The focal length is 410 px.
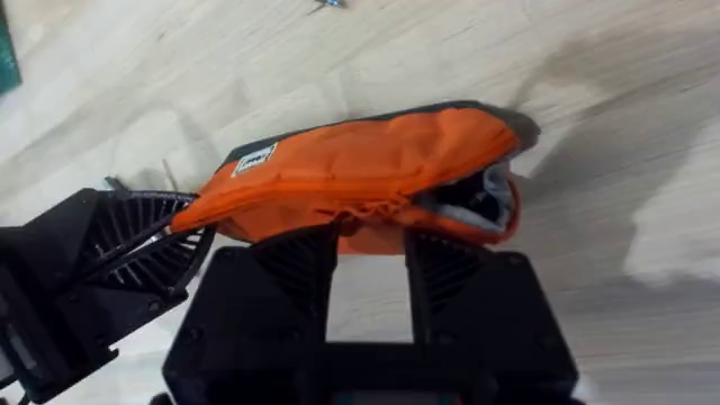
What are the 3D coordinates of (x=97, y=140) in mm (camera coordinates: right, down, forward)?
(-283, -60, 435)

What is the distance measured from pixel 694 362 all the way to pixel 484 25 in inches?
8.83

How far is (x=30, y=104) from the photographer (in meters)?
0.481

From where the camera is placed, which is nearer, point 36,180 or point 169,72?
point 169,72

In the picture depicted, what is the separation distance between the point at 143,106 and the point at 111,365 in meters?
0.320

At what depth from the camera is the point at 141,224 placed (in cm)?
25.4

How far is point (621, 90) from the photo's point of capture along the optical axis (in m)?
0.221

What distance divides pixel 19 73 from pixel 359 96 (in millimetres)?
448

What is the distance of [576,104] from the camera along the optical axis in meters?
0.231

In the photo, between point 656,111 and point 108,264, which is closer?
point 656,111

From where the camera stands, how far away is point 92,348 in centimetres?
23.9

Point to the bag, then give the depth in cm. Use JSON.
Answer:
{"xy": [360, 169], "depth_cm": 21.5}

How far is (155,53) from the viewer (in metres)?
0.375

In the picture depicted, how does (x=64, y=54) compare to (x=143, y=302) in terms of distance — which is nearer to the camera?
(x=143, y=302)

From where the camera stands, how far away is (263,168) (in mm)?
240

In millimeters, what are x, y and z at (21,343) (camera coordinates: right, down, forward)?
(-184, 79, 221)

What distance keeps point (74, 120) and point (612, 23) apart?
502 mm

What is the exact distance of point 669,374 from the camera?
23.3 cm
